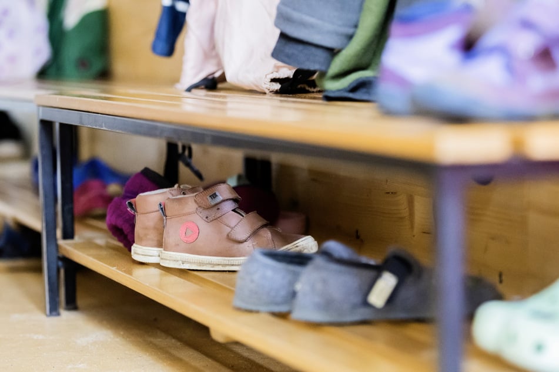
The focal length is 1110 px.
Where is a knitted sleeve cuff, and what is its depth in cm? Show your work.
Location: (302, 54)
Edges: (274, 46), (331, 61)
Size in pixels = √((331 - 274)² + (61 - 46)²) = 59 px
True size ≈ 5.8 cm
Depth = focal length × true size / size in pixels = 1110 × 5.8 / 59 = 109.1 cm
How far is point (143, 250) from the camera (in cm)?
124.1
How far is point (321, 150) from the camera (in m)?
0.869
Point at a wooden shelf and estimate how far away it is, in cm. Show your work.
Location: (267, 327)
Edges: (62, 253), (514, 369)
Size in pixels = √((514 - 62)² + (369 - 253)²) = 467 px
True size ≈ 41.2 cm
Depth = focal length × true size / size in pixels = 1110 × 41.2 / 467 = 97.9 cm
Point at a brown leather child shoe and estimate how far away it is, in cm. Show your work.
Location: (219, 232)
Edges: (165, 227), (315, 241)
Size in pixels = √((315 - 165)² + (241 - 227)²) = 151 px
True size ≈ 16.3 cm
Depth = focal length × true size / size in pixels = 1110 × 16.3 / 151 = 119.8 cm
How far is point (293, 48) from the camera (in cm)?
109.9
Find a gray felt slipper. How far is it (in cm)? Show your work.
Location: (374, 291)
Edges: (296, 291), (495, 289)
Size in pixels = √((495 - 296)² + (291 - 289)²) = 199 px
True size ≈ 17.6 cm
Depth = focal length × true size / size in pixels = 1110 × 17.6 / 199 = 98.2 cm
